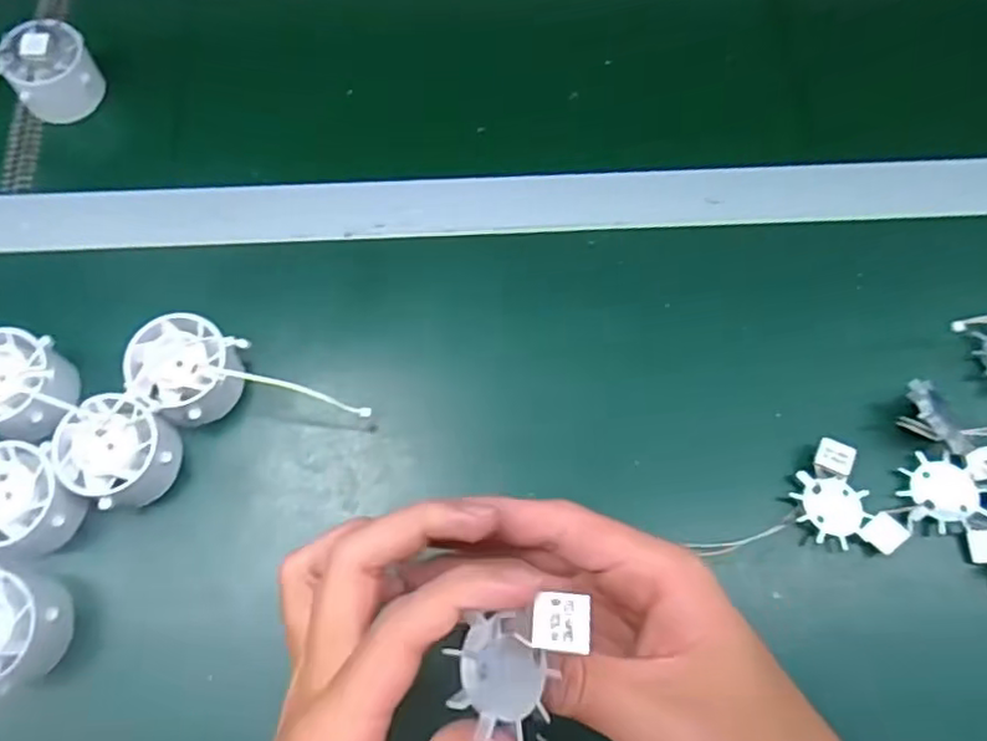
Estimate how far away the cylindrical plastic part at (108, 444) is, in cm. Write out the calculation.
Edges: (49, 451), (183, 451)
True size: about 6.6 cm
Size in the image = 183 - 49 = 134 px
Focal length: about 700 px
Distance from the camera = focal length * true size / size in the image = 700 * 6.6 / 134 = 34.5 cm
